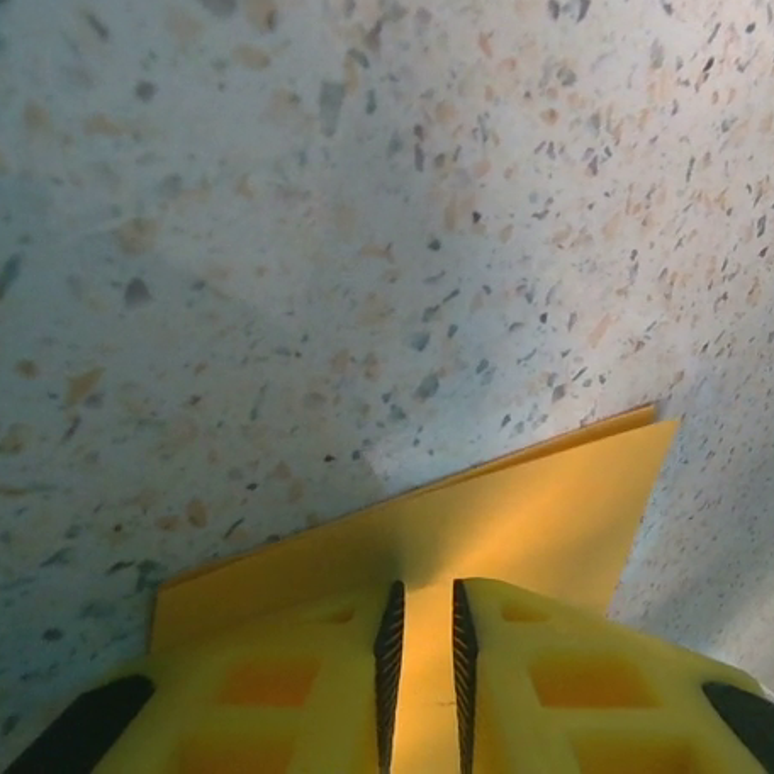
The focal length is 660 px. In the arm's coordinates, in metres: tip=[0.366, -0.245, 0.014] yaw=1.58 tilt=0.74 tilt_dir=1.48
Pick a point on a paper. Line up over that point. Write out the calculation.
Paper: at (537, 511)
Spot straight below the gripper: (409, 593)
Gap right in the image ≈ 0.027 m
Gap up in the image ≈ 0.000 m
Image right, in the arm's axes = (cos(yaw), sin(yaw)) = (cos(1.58), sin(1.58)) = (-0.009, 1.000)
Image up, in the arm's axes = (-sin(yaw), cos(yaw)) = (-1.000, -0.009)
Move = gap right · image right + gap up · image up = 0.027 · (-0.009, 1.000) + 0.000 · (-1.000, -0.009) = (0.000, 0.027) m
New position = tip + move = (0.366, -0.245) + (0.000, 0.027) = (0.366, -0.218) m
Length of the move = √(0.000² + 0.027²) = 0.027 m
Lined up to begin with (within 0.02 m)? 0.027 ≥ 0.02, so no
